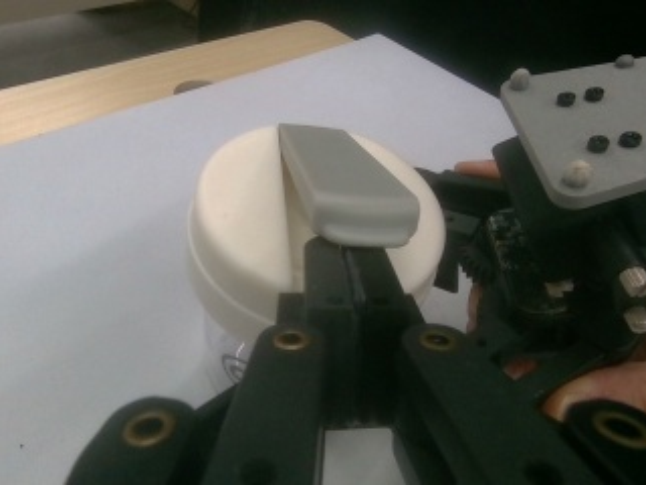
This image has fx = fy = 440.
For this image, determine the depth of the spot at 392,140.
383 mm
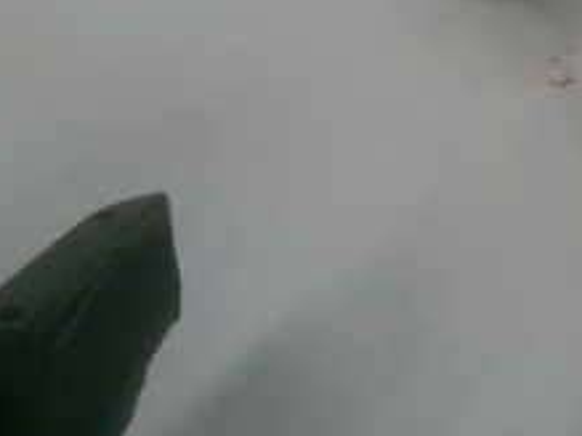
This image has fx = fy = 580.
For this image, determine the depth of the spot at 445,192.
180 mm
